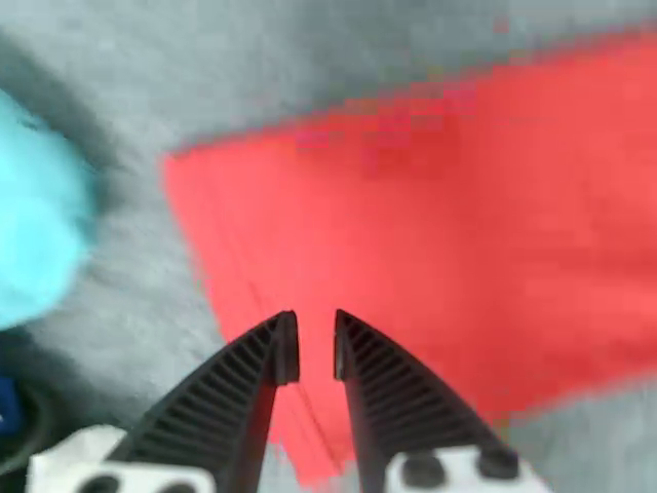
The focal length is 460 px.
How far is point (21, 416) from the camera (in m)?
0.194
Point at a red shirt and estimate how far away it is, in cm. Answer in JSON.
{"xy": [462, 205], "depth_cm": 19.1}
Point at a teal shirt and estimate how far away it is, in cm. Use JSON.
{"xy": [36, 227], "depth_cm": 16.5}
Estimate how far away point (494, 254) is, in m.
0.196
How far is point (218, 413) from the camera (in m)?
0.090
